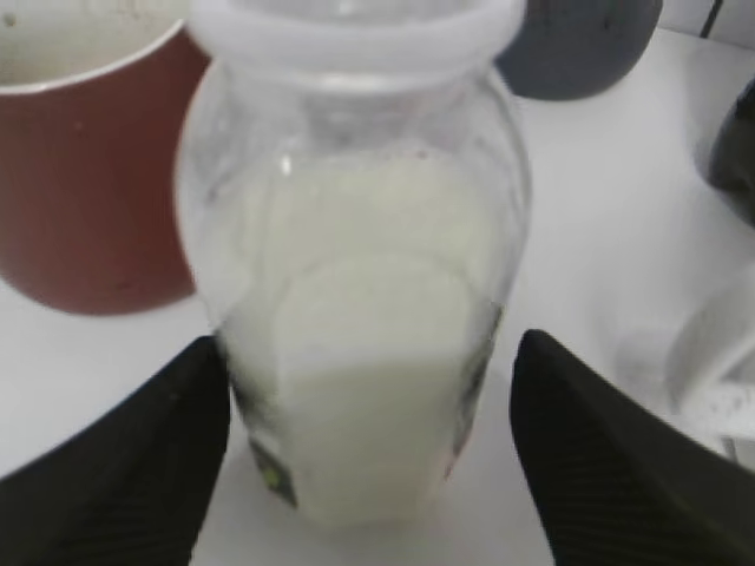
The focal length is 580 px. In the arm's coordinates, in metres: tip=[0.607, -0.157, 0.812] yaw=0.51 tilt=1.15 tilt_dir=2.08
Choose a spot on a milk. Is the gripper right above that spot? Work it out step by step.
Milk: at (354, 342)
Going straight down, the gripper lands at: (373, 466)
Offset right in the image ≈ -0.003 m
Offset up in the image ≈ -0.013 m (measured in the arm's xy plane; from this camera angle, the point appears above the landing spot)
Image right, in the arm's axes = (cos(yaw), sin(yaw)) = (cos(0.51), sin(0.51)) = (0.873, 0.488)
Image up, in the arm's axes = (-sin(yaw), cos(yaw)) = (-0.488, 0.873)
Move = offset right × image right + offset up × image up = -0.003 × (0.873, 0.488) + (-0.013) × (-0.488, 0.873) = (0.004, -0.013) m
Target = tip + move = (0.607, -0.157) + (0.004, -0.013) = (0.611, -0.170) m
Distance to move = √(0.004² + (-0.013)²) = 0.014 m
Lined up (within 0.02 m)? 0.014 < 0.02, so yes
